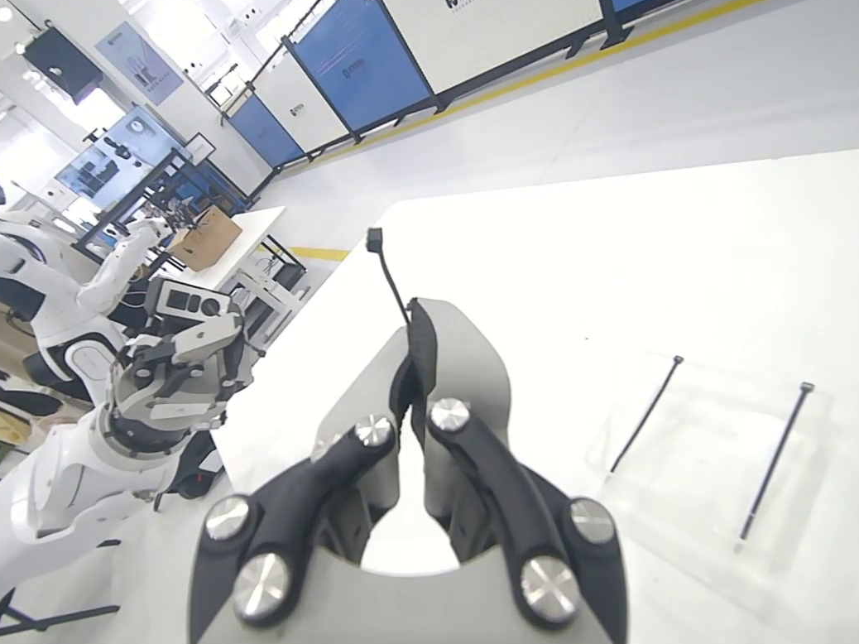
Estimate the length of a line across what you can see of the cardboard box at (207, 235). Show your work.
Real size ≈ 29.9 cm
Opposite edges: (182, 262), (226, 216)
Apparent size = √((226 − 182)² + (262 − 216)²) = 64 px
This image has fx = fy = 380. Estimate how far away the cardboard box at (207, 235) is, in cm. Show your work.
Depth = focal length × real size / apparent size = 380 × 29.9 / 64 = 177.5 cm
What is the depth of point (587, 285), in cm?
37.7
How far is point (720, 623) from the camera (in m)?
0.20
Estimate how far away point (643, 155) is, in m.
1.38
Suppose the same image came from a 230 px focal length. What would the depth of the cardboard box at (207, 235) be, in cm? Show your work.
Depth = focal length × real size / apparent size = 230 × 29.9 / 64 = 107.5 cm
